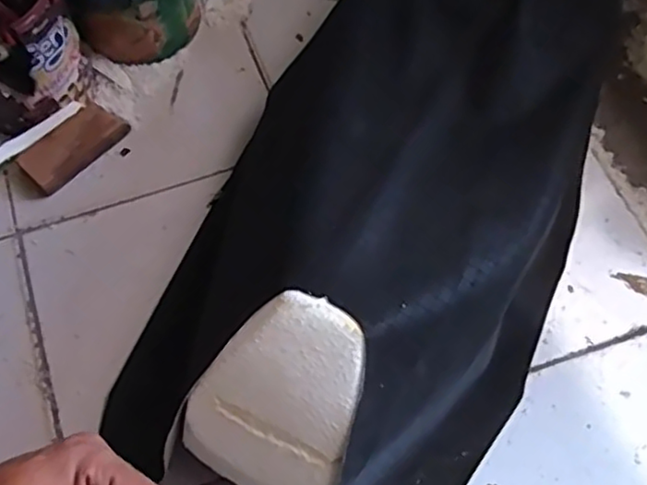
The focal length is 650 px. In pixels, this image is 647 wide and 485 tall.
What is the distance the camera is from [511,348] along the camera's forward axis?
1.863 feet

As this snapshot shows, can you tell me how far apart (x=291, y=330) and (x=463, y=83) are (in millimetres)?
292

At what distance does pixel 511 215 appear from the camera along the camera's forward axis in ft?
1.77

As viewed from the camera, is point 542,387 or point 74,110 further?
point 74,110

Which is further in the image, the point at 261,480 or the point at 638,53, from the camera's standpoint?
the point at 638,53

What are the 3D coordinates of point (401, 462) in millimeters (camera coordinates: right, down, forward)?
(61, 176, 522)

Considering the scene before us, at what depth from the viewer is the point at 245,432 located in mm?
462

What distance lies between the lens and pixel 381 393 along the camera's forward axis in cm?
45.3

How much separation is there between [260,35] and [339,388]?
1.557 ft

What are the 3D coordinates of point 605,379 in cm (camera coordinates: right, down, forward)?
(24.9, 12.3, 60.1)

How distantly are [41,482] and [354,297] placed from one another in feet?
0.79

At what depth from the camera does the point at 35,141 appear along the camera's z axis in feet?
2.17

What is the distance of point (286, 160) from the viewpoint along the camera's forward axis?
55.7 cm

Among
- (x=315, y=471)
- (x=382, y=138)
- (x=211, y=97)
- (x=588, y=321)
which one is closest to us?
(x=315, y=471)

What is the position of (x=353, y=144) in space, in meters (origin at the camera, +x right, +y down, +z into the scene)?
(0.023, -0.078, 0.532)

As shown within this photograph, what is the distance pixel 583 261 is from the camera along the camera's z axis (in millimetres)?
647

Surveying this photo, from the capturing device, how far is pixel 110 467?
0.30 metres

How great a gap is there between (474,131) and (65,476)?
0.43 meters

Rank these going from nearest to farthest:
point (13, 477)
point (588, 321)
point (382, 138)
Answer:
point (13, 477), point (382, 138), point (588, 321)

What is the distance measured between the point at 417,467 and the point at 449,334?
13.4 centimetres

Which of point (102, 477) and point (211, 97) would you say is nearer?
point (102, 477)

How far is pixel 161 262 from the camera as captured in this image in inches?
24.75

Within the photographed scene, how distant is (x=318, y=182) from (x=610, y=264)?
1.037 feet
